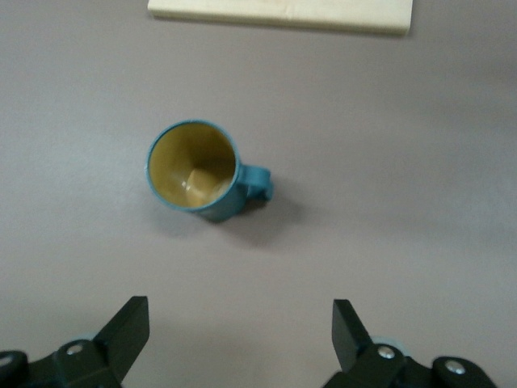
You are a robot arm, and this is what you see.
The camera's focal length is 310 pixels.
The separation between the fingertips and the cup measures 9 inches.
